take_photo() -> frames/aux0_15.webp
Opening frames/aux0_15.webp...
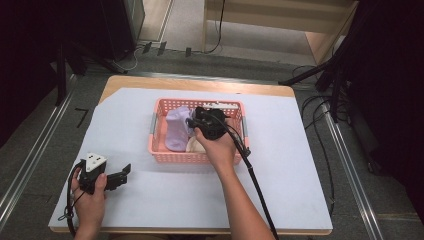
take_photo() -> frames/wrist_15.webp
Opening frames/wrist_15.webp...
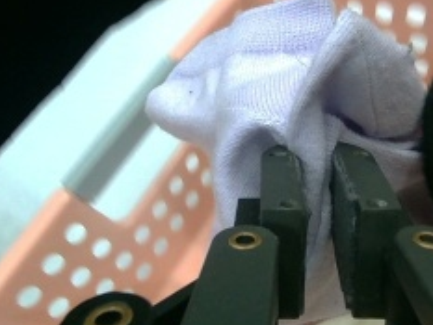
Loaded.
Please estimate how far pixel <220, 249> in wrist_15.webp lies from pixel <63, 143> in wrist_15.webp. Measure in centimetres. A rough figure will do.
34
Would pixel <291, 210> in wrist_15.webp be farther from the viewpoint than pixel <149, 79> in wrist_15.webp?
No.
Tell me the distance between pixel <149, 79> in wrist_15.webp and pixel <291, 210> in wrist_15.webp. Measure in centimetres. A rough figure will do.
15
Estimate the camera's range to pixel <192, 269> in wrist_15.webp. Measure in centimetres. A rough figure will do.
23
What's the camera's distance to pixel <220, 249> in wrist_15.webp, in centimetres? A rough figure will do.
7
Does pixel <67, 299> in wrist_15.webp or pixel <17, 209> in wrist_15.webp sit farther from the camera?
pixel <17, 209> in wrist_15.webp
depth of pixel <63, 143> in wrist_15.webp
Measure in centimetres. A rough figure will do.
38
